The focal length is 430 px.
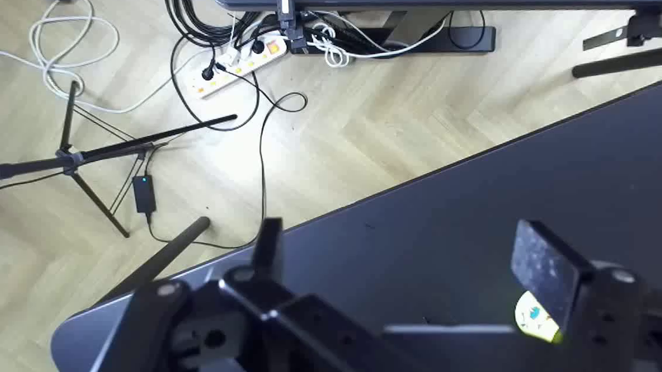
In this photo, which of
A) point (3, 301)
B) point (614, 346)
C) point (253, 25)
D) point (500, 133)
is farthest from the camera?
point (3, 301)

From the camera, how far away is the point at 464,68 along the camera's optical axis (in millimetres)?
1320

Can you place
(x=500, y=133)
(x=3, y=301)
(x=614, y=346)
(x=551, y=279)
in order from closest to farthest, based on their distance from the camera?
(x=614, y=346), (x=551, y=279), (x=500, y=133), (x=3, y=301)

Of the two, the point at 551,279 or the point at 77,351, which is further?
the point at 77,351

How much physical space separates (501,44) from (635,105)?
2.610ft

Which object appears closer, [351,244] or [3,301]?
[351,244]

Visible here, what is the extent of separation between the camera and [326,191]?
137.8 cm

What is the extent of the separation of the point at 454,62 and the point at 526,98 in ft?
0.821

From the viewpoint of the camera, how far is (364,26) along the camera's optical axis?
1.267 metres

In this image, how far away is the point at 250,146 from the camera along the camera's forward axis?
53.28 inches

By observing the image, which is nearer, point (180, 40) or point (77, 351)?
point (77, 351)

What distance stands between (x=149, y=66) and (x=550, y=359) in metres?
1.441

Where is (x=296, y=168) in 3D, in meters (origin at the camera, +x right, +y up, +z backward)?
(-0.110, 0.054, -1.366)

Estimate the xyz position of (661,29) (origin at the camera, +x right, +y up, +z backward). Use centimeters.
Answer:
(48.1, 22.8, -64.2)

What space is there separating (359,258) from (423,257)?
90 millimetres

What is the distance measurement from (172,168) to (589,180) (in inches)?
45.36

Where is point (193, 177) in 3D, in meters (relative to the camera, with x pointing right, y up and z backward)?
(-0.440, 0.026, -1.371)

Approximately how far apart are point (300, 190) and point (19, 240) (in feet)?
3.158

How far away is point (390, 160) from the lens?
1.363 meters

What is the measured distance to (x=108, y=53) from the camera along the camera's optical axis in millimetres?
1320

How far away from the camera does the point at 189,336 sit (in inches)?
4.18

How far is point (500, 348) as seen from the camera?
0.092 meters

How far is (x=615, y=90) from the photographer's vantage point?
1336 mm
